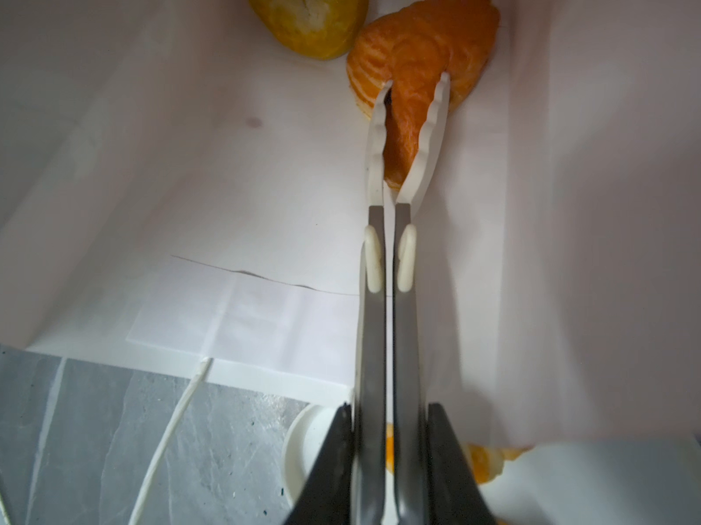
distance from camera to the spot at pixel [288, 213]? Roughly 0.153 m
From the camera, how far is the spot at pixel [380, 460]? Roughly 0.077 m
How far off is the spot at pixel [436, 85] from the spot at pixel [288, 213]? Roughly 0.096 m
